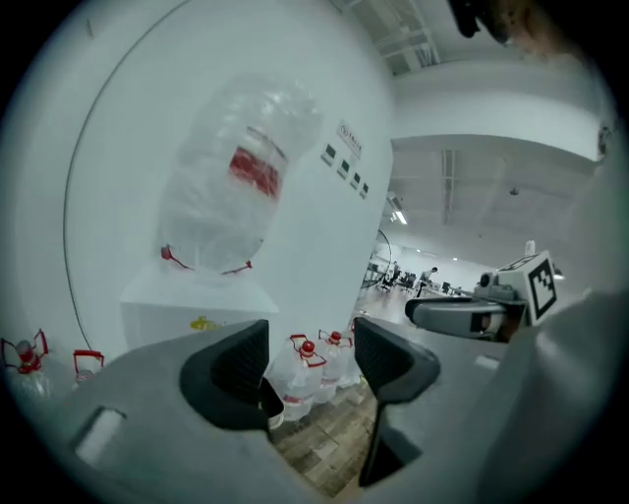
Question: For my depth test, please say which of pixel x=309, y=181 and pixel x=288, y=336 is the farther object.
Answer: pixel x=288, y=336

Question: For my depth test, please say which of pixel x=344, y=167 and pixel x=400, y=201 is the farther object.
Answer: pixel x=400, y=201

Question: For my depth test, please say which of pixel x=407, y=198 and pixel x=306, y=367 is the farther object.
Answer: pixel x=407, y=198

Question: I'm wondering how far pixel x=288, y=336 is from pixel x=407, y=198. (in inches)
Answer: 180.6

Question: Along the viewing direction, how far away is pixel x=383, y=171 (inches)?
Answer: 44.3

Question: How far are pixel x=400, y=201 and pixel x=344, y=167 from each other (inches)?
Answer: 167.2

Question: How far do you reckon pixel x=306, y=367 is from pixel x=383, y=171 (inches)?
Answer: 58.3

